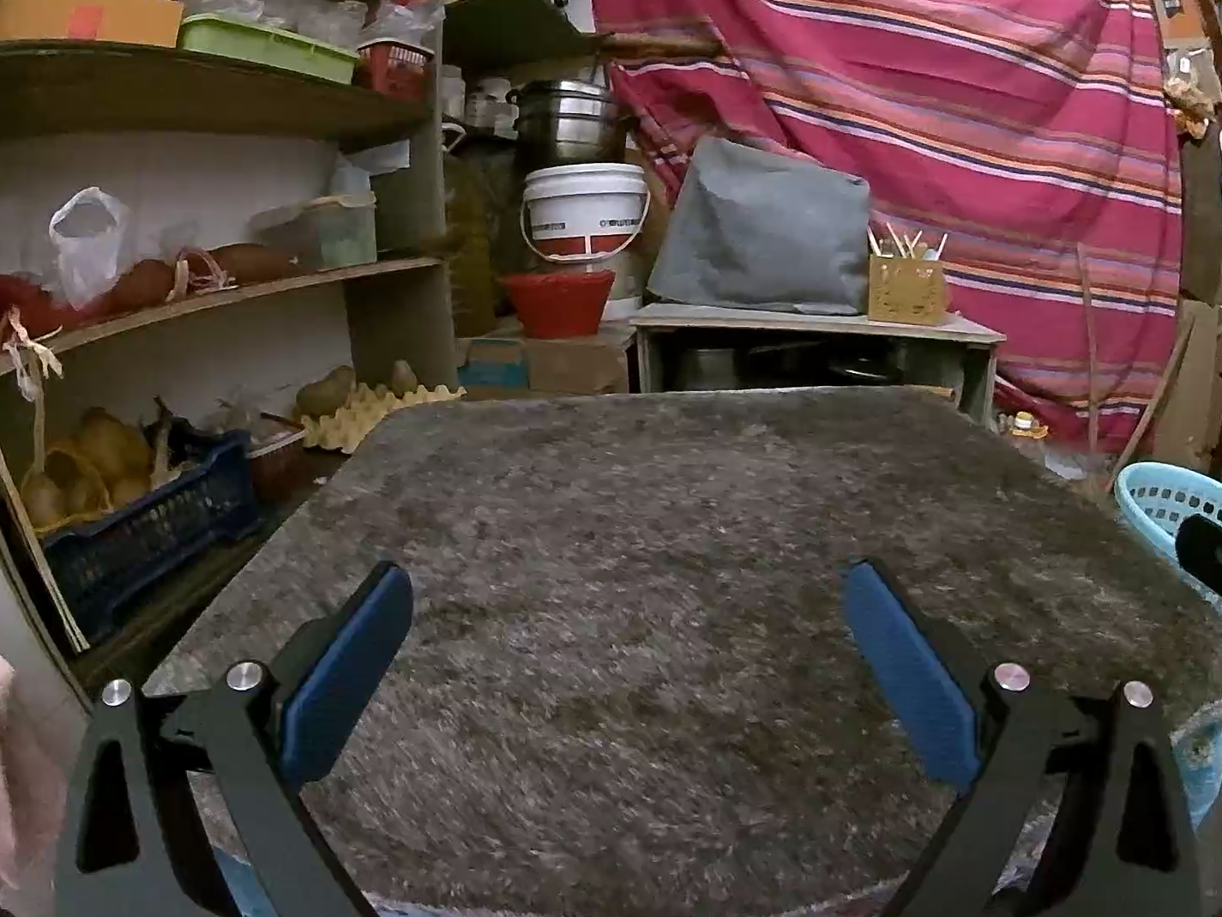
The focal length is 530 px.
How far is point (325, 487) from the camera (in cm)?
45.4
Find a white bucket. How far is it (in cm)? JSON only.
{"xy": [585, 214], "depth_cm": 111.5}
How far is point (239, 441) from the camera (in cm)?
50.1
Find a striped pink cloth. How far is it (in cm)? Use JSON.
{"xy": [952, 39], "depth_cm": 90.1}
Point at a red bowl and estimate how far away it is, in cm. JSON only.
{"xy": [556, 306], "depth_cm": 99.1}
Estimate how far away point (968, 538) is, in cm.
32.2
